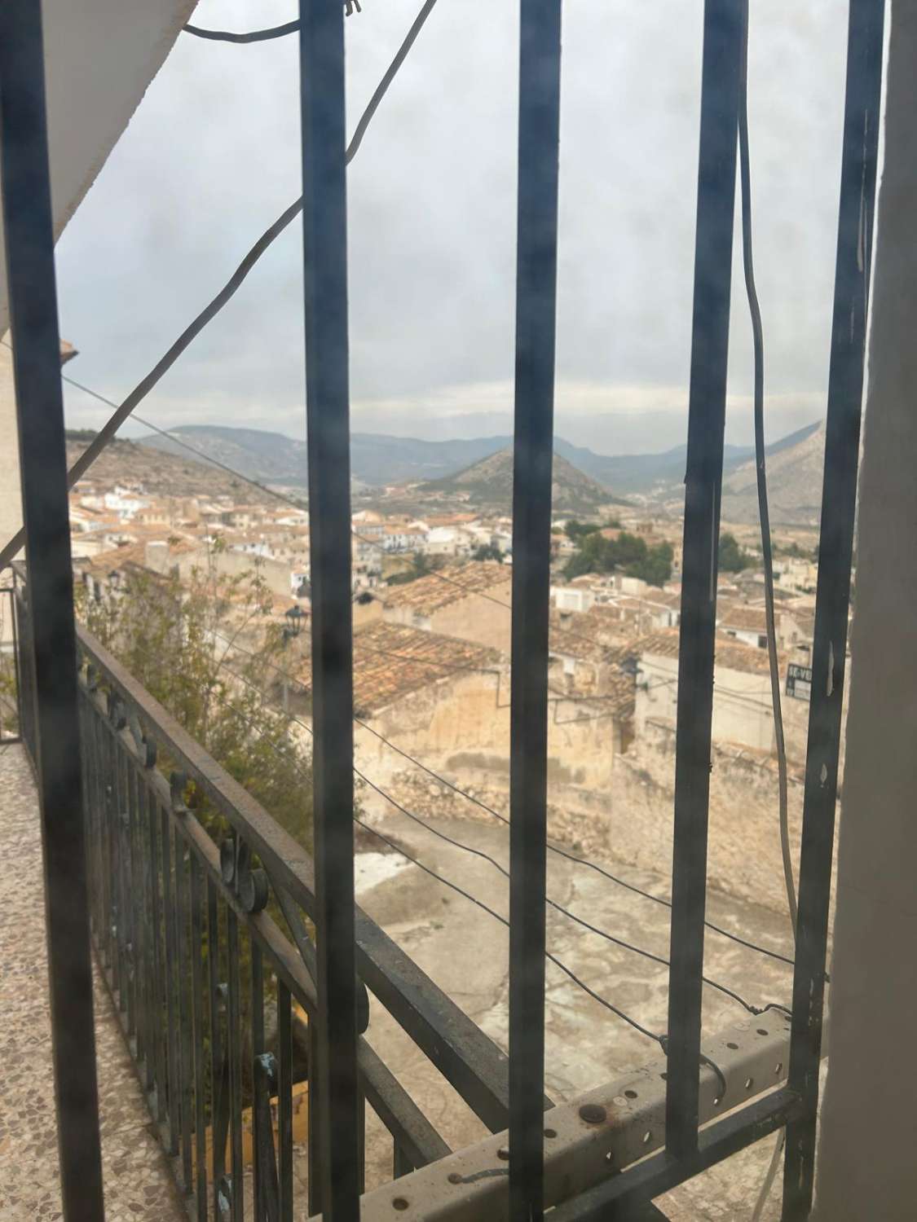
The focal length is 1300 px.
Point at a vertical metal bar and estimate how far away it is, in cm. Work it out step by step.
Position in the image: (183, 1008)
Opposite edges: (176, 832), (188, 1192)
Apparent span = √((188 − 176)² + (1192 − 832)²) = 360 px
Real span ≈ 61.7 cm
Distance from the camera = focal length × real span / apparent span = 1300 × 61.7 / 360 = 222.8 cm
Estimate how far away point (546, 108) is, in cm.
169.2
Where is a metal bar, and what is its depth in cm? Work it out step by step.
Position in the image: (372, 943)
Opposite edges: (78, 628), (508, 1116)
Apparent span = √((508 − 78)² + (1116 − 628)²) = 650 px
Real span ≈ 92.7 cm
Distance from the camera = focal length × real span / apparent span = 1300 × 92.7 / 650 = 185.4 cm
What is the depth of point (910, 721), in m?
1.778
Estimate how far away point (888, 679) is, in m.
1.788
